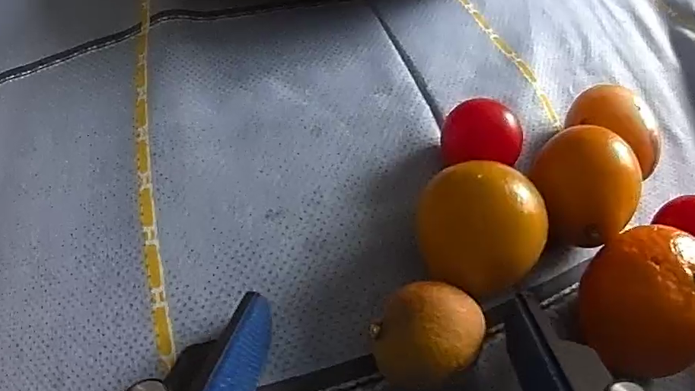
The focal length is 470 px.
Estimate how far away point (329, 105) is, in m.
0.169
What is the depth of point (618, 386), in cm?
7.2
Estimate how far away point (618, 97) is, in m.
0.155
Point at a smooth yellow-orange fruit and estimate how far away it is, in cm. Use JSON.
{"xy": [479, 221], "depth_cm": 11.5}
